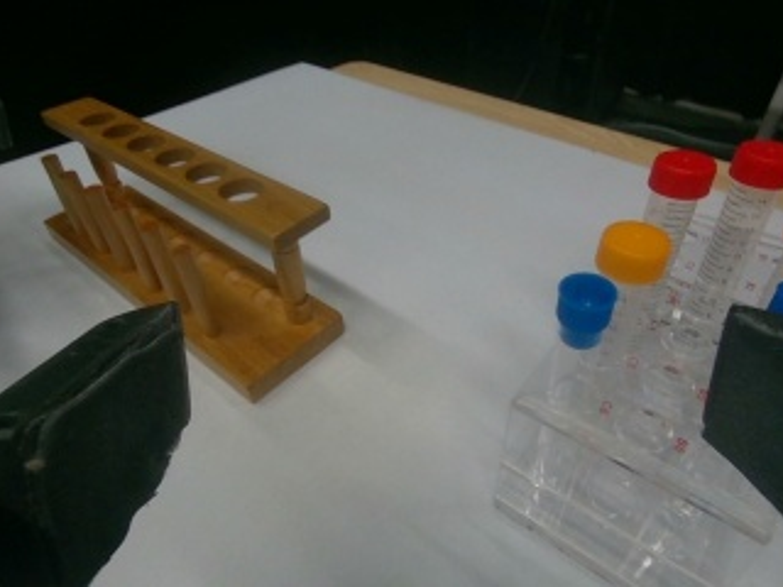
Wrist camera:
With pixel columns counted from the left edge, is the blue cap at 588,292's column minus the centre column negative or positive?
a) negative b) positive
b
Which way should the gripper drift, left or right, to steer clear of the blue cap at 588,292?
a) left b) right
a
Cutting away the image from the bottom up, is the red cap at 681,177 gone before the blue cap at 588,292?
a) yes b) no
b
